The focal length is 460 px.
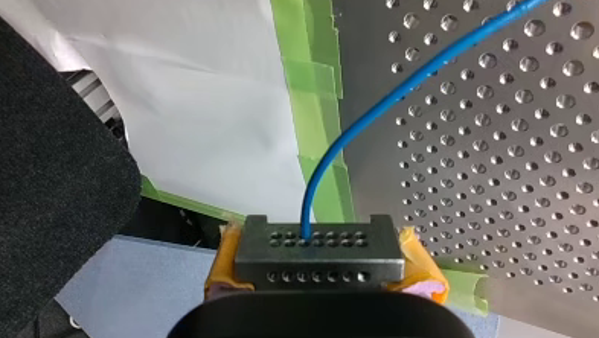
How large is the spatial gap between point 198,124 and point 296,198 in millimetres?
115

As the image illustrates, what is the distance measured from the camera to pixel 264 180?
1.423 ft

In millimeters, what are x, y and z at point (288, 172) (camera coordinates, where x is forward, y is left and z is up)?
(403, 9, -3)

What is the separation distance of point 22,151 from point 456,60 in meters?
0.43

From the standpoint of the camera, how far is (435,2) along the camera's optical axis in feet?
0.76

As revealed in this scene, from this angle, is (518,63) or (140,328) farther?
(140,328)

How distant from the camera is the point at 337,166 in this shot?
364mm

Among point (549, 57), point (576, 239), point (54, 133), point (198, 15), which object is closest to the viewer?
point (549, 57)

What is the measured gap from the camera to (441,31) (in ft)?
0.79

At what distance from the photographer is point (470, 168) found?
298 mm

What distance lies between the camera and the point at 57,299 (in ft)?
2.40

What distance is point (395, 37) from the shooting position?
258mm

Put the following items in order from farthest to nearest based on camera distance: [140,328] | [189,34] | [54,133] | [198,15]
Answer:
1. [140,328]
2. [54,133]
3. [189,34]
4. [198,15]

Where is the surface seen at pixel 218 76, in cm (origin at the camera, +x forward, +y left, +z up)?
(36.5, 6.4, 7.3)

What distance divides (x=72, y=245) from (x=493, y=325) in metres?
0.46

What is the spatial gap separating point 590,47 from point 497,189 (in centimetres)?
11.3

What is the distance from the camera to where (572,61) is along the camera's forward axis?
0.22 metres

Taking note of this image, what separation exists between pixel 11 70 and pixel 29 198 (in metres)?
0.13

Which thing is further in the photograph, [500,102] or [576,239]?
[576,239]

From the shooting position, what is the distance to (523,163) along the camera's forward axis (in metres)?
0.28

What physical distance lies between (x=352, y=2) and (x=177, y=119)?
24.8 cm

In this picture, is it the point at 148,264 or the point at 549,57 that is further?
the point at 148,264

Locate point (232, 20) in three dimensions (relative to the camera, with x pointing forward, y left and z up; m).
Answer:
(0.313, 0.045, 0.100)
